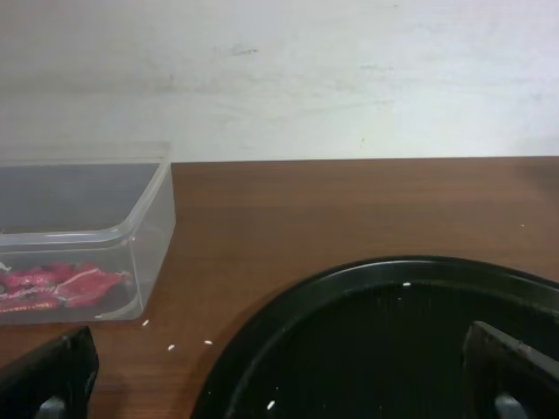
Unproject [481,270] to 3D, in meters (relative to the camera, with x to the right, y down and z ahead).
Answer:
(0.187, 0.056, 0.345)

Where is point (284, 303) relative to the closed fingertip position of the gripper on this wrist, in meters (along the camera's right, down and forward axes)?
(0.004, 0.049, 0.238)

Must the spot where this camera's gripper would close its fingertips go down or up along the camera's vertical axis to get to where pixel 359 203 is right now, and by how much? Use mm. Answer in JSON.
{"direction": "up", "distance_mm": 42}

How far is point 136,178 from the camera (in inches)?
16.45

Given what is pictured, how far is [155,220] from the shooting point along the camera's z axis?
355mm

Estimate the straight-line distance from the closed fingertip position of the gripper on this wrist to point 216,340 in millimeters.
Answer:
230

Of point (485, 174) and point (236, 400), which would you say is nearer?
point (236, 400)

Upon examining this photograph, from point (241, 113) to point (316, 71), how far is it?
0.128 m

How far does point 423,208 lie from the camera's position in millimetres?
486

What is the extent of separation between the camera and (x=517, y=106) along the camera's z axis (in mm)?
586

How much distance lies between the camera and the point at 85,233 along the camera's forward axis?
266 millimetres

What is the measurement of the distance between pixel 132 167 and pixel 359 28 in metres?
0.360

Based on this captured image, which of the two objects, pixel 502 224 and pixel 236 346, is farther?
pixel 502 224

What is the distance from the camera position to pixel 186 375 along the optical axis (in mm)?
280

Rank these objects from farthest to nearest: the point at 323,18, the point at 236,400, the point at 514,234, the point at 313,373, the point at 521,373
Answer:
the point at 323,18 > the point at 514,234 > the point at 313,373 > the point at 236,400 > the point at 521,373

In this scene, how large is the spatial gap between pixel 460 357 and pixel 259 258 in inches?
8.14

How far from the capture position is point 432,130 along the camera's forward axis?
23.77 inches

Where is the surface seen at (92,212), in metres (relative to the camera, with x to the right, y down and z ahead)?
(-0.220, 0.003, 0.446)

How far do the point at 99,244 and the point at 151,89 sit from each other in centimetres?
36.0

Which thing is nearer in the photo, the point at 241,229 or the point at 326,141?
the point at 241,229

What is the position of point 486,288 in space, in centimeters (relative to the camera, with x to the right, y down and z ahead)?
(19.0, 7.2, 34.2)

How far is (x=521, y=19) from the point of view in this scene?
0.523 metres

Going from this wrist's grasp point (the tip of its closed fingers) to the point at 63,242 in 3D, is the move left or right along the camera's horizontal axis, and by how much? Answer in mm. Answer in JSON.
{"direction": "left", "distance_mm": 153}

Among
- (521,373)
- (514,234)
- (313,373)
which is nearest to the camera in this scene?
(521,373)

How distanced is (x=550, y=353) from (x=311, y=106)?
43.0 cm

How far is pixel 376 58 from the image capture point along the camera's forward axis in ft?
1.795

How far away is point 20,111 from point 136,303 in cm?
43.7
